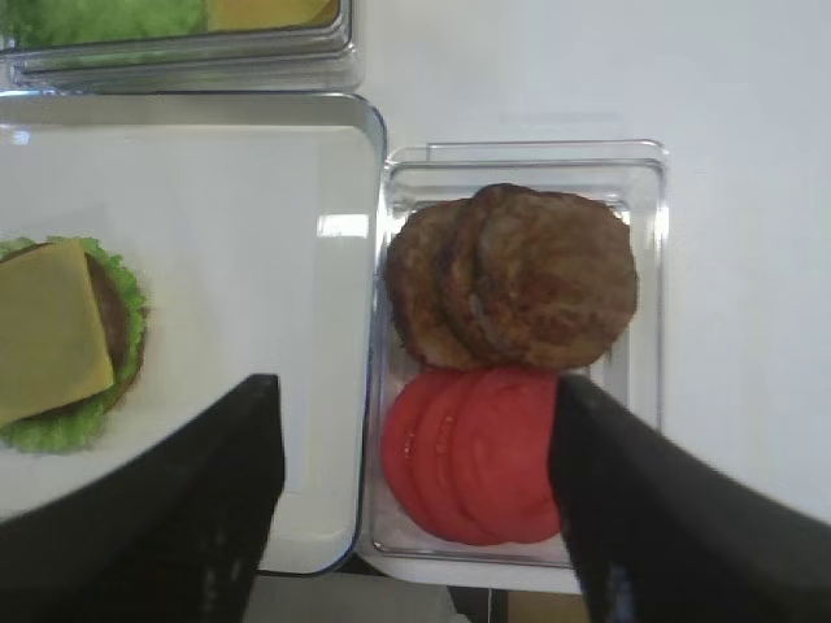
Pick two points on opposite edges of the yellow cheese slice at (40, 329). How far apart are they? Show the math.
True size ≈ 8.1 cm
Edges: (22, 256), (59, 405)
Size in pixels = √((59 - 22)² + (405 - 256)²) = 154 px
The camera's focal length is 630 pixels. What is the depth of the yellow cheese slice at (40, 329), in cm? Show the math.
Depth = focal length · true size / size in pixels = 630 · 8.1 / 154 = 33.1 cm
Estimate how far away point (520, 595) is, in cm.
33.3
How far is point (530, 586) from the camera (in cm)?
33.1
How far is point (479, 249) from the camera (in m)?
0.29
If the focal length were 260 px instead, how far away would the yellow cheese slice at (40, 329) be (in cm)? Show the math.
Depth = focal length · true size / size in pixels = 260 · 8.1 / 154 = 13.7 cm
